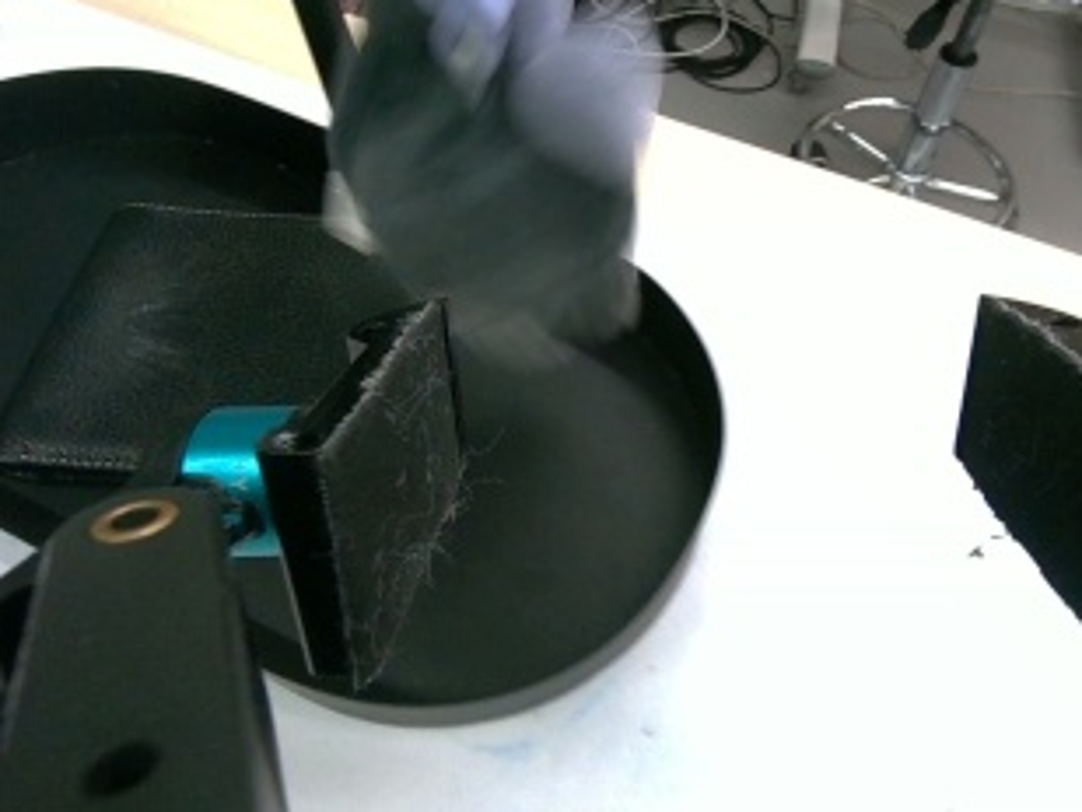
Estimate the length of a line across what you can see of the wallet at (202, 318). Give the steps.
Real size ≈ 10.7 cm
Endpoints: (48, 481), (302, 215)
Apparent size = sqrt((302 - 48)^2 + (481 - 215)^2) = 368 px
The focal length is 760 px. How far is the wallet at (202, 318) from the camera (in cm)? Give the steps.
Distance = focal length * real size / apparent size = 760 * 10.7 / 368 = 22.1 cm
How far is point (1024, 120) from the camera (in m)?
1.431
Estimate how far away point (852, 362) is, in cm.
26.8
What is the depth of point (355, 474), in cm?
7.8
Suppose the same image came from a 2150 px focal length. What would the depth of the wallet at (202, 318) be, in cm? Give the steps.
Distance = focal length * real size / apparent size = 2150 * 10.7 / 368 = 62.5 cm
